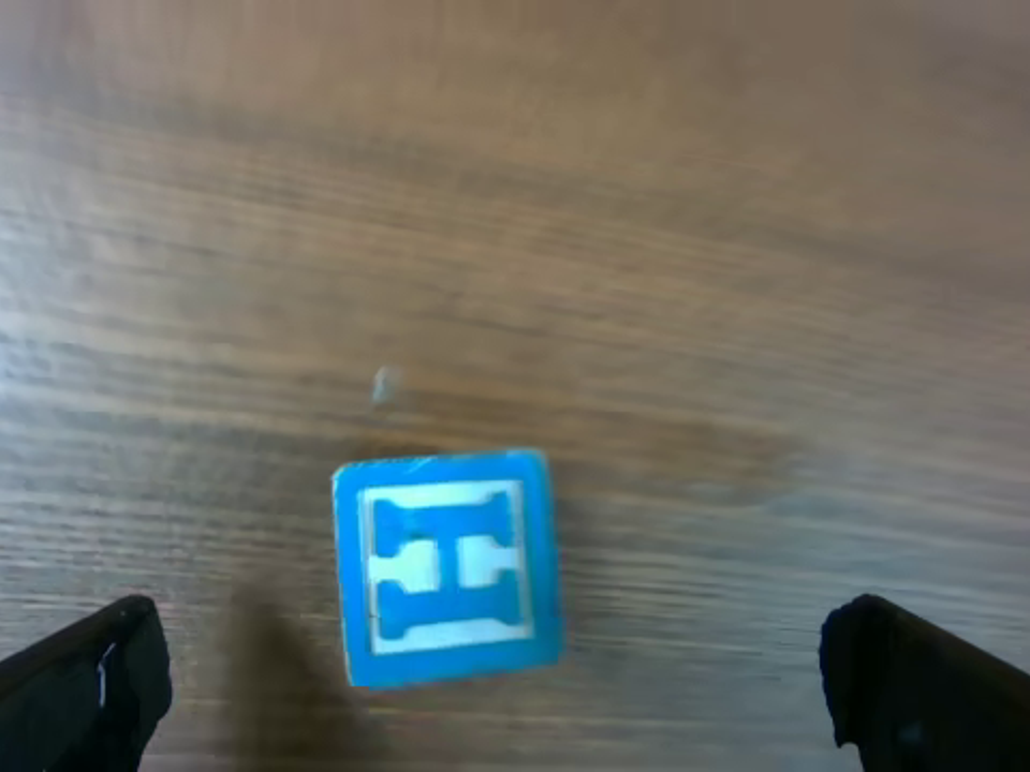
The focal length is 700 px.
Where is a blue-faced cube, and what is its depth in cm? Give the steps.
Position in the image: (443, 515)
Edges: (339, 578), (557, 559)
Apparent size = √((557 − 339)² + (578 − 559)²) = 219 px
Actual size ≈ 3.1 cm
Depth = focal length × actual size ÷ apparent size = 700 × 3.1 ÷ 219 = 9.9 cm
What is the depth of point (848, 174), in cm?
16.0
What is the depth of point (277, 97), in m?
0.133
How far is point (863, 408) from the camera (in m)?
0.152
